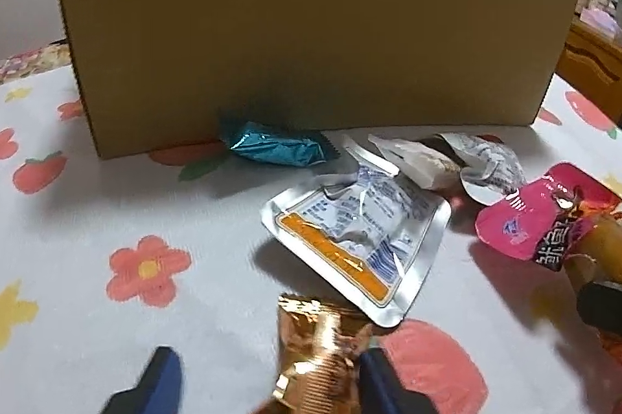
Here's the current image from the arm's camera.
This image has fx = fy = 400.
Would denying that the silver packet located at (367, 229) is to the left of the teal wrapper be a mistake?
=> no
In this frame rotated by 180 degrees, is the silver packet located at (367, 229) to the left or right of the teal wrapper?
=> left
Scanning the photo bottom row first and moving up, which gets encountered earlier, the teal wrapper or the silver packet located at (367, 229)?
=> the silver packet
